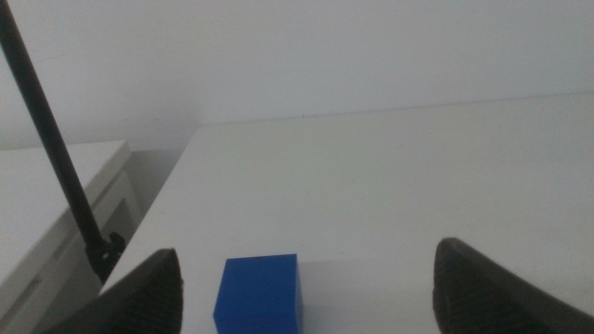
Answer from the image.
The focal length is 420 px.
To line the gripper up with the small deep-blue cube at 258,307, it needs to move 2.7 centimeters to the left.
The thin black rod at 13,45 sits 39.1 centimeters from the gripper's fingertips.
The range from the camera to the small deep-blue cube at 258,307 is 26.1 centimeters.
